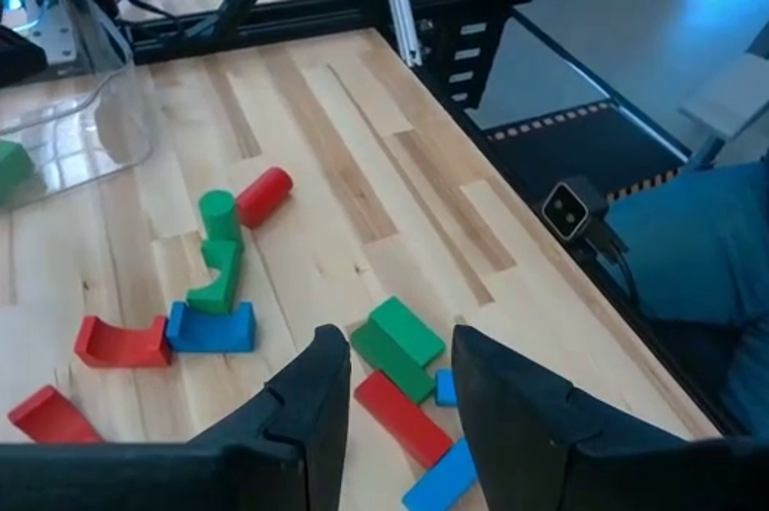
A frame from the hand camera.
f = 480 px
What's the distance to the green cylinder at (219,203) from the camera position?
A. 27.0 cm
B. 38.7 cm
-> B
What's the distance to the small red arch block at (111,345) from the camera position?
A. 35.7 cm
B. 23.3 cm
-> A
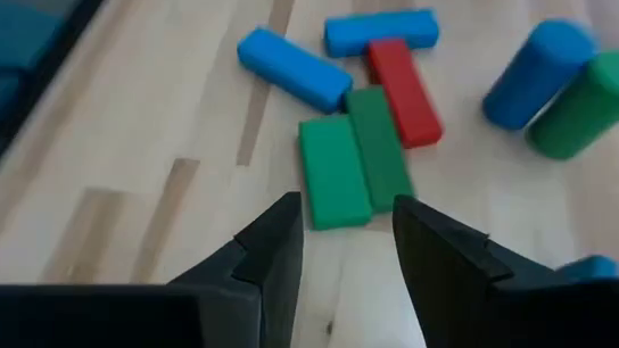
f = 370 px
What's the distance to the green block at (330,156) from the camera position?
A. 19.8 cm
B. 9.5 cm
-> A
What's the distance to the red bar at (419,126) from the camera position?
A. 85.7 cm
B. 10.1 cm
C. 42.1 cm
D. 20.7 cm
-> D
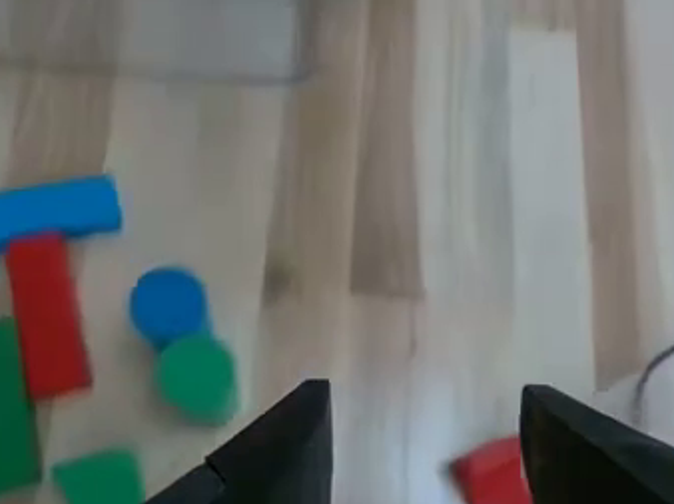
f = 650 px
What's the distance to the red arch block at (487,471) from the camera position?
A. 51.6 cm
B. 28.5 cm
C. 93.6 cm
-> B
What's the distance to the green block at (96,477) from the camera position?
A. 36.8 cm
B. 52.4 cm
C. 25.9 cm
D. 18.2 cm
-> C
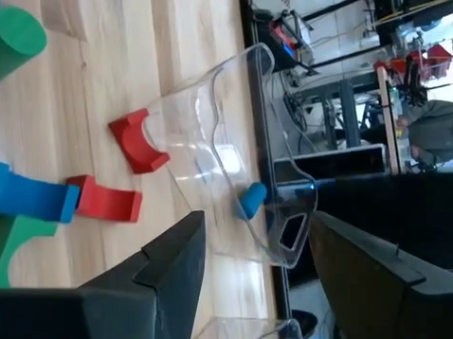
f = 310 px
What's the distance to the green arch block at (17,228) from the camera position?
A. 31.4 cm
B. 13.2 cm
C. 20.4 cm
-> C
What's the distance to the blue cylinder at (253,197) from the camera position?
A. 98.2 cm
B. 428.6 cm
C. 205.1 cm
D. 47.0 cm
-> D
